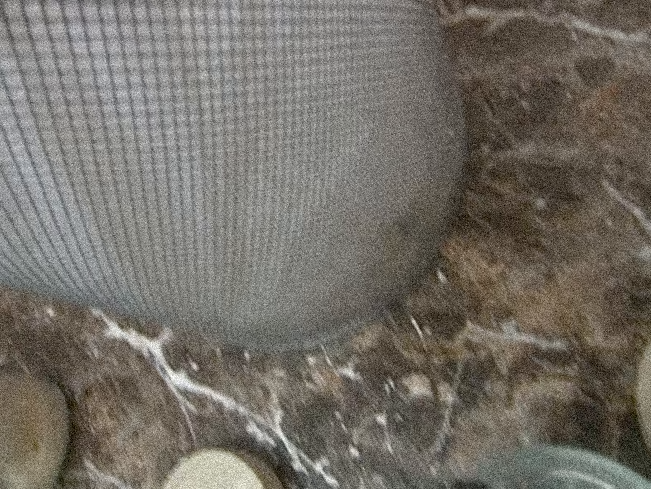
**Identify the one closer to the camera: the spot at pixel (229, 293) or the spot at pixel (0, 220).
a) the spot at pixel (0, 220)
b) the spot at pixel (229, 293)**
a)

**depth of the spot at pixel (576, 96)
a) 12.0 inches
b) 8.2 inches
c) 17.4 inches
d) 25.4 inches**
a)

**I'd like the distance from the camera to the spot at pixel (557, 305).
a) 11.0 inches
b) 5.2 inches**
a)

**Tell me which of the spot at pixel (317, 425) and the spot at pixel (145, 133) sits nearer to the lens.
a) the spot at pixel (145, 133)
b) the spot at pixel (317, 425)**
a)

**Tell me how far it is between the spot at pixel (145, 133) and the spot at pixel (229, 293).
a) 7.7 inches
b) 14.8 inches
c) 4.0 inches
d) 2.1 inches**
c)

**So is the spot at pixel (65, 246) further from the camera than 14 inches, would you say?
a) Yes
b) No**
b)

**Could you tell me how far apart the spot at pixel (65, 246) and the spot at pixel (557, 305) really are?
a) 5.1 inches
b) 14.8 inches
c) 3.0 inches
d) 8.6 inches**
d)

